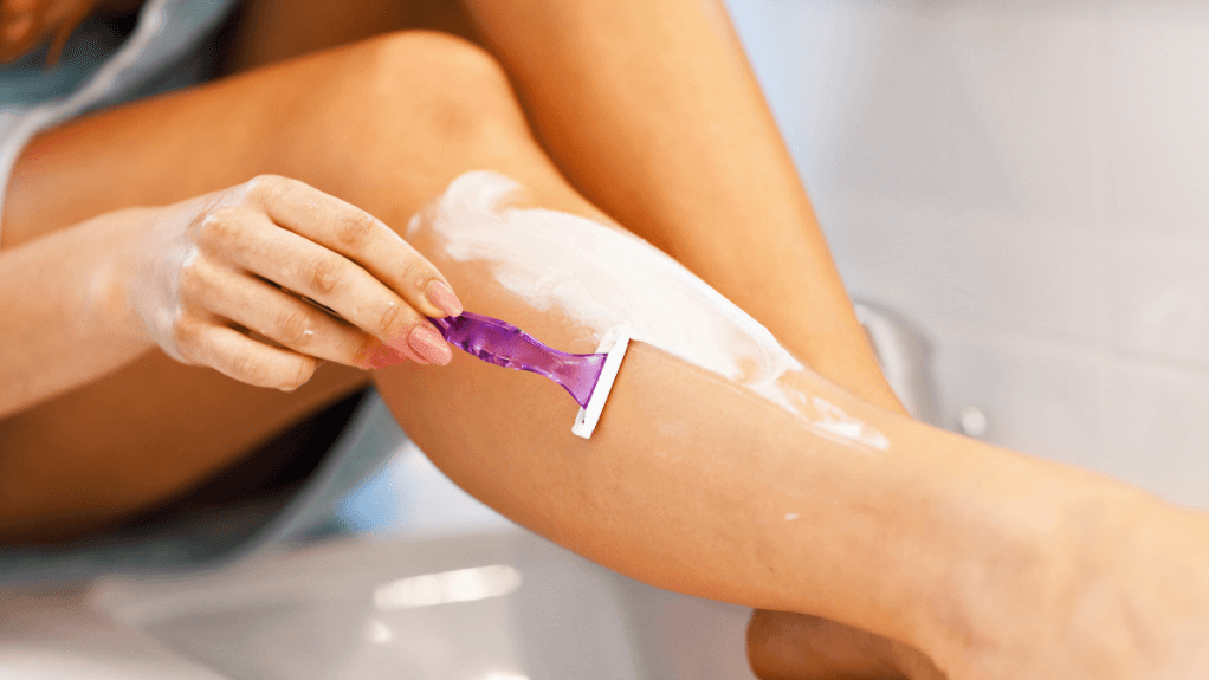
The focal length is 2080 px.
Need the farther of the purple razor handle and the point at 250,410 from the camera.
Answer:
I'd go with the point at 250,410.
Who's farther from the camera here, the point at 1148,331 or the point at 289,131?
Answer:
It would be the point at 1148,331.
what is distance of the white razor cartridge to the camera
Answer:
Somewhere near 69.5cm.
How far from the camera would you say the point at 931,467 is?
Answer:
It's about 66.0cm away.
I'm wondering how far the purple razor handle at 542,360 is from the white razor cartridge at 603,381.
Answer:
About 2.4cm apart.
